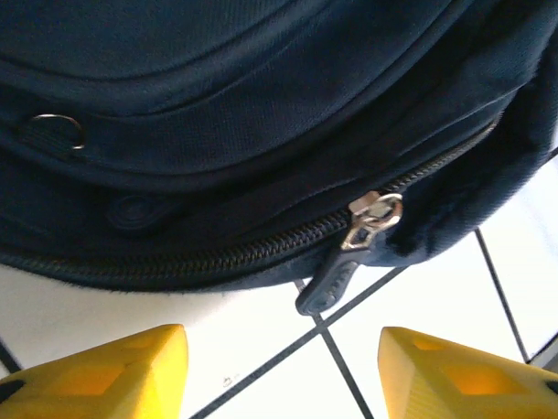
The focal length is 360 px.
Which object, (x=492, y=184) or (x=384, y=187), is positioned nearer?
(x=384, y=187)

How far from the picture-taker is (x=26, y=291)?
0.382 feet

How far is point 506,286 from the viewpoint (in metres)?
0.199

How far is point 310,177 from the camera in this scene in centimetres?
8.8

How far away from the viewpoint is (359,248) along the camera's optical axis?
8.6cm

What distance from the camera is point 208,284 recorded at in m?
0.080

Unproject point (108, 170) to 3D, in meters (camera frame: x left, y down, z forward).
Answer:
(0.040, -0.009, 0.084)

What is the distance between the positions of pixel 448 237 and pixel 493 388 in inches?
1.79

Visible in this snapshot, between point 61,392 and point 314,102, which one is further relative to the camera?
point 314,102

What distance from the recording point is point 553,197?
0.697 feet

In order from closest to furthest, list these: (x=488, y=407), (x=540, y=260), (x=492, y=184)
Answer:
(x=488, y=407) < (x=492, y=184) < (x=540, y=260)

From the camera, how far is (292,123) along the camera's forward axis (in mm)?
90

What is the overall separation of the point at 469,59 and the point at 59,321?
0.151 meters

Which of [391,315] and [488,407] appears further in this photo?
[391,315]

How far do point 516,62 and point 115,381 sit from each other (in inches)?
4.84

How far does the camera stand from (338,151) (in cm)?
9.2

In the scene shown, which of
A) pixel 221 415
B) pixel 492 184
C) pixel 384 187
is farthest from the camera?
pixel 221 415

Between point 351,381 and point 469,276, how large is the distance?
3.29 inches

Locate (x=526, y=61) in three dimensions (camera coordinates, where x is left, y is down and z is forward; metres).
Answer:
(-0.068, -0.040, 0.099)

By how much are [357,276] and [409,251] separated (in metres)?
0.063

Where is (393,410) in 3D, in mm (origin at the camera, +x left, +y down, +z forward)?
(-27, 47, 84)

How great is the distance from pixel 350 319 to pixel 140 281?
0.367 ft

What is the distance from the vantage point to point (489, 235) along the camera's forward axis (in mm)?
194
